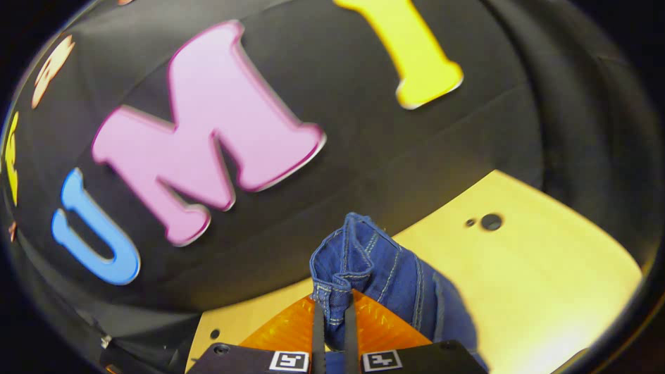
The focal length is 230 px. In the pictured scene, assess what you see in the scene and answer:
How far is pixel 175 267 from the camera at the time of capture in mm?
407

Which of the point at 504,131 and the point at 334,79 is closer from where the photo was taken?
the point at 334,79

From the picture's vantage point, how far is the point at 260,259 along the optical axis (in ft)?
1.496

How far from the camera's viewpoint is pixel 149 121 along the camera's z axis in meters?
0.266

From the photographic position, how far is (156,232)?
353mm

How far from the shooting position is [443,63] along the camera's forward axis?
320mm

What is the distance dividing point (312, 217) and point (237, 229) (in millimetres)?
148

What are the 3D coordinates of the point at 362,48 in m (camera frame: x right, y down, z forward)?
(0.049, -0.249, 0.292)

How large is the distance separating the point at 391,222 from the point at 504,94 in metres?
0.456

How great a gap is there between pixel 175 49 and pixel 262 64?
0.167 metres

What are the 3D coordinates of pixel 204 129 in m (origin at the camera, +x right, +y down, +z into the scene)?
(-0.197, -0.102, 0.298)

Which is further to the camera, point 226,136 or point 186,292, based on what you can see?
point 186,292

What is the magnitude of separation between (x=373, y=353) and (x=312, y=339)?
29 mm

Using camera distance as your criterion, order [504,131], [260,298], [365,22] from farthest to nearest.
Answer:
[260,298], [504,131], [365,22]

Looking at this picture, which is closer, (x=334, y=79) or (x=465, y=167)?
(x=334, y=79)

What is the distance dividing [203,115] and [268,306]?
1.752 ft

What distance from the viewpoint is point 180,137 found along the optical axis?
0.961 ft

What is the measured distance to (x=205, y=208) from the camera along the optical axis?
1.179 ft

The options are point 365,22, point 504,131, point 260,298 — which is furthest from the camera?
point 260,298

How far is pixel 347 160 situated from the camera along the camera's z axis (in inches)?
14.95

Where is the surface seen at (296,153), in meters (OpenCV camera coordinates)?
(-0.056, -0.060, 0.351)

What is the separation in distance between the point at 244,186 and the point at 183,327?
2.405 feet

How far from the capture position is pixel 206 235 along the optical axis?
388mm
